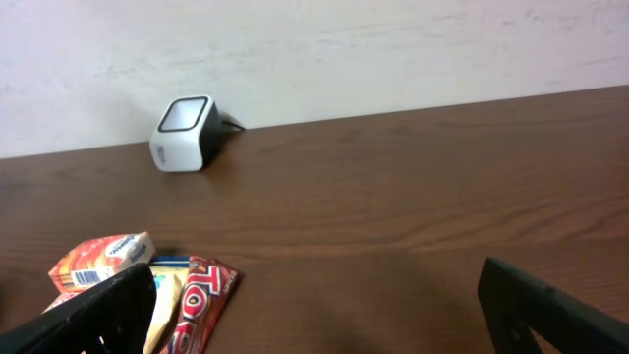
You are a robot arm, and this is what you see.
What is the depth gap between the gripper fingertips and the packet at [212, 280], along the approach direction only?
The packet at [212, 280]: 14.6 cm.
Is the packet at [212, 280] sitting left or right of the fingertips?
My answer: left.
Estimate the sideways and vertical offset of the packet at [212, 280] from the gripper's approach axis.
It's 8.9 cm to the left and 13.2 cm down in the gripper's frame.
